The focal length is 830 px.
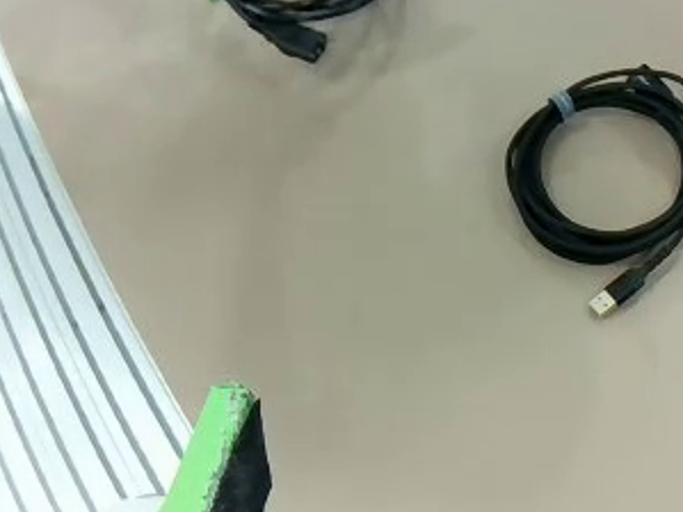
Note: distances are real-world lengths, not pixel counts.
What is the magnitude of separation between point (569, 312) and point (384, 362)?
0.370ft

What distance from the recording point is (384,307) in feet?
1.64

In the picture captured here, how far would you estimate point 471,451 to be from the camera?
1.468 feet

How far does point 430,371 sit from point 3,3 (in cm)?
54.0

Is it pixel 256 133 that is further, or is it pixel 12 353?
pixel 12 353

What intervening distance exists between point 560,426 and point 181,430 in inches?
12.96

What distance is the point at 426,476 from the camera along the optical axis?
44.7 cm

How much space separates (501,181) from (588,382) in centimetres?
14.4

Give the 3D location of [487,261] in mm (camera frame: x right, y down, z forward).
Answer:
(89, 4, 497)

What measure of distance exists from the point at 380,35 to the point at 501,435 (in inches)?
12.13

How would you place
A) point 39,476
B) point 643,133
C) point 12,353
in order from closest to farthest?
1. point 643,133
2. point 39,476
3. point 12,353

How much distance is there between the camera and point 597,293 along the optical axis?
46.9 centimetres

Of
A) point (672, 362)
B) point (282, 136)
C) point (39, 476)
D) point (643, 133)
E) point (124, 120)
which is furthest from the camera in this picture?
point (39, 476)

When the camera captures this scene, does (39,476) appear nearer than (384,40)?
No

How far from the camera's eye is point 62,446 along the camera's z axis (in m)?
0.67

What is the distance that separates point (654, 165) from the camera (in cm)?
50.0

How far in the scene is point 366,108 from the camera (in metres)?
0.57

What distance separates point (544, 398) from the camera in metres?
0.45

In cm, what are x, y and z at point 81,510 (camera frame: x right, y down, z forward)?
(-21.8, 20.9, 63.5)

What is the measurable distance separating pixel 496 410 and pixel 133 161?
0.32m

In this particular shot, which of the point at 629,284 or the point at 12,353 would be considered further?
the point at 12,353

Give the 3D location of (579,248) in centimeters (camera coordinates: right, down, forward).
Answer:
(13.9, -0.4, 47.2)

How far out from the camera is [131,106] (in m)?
0.62
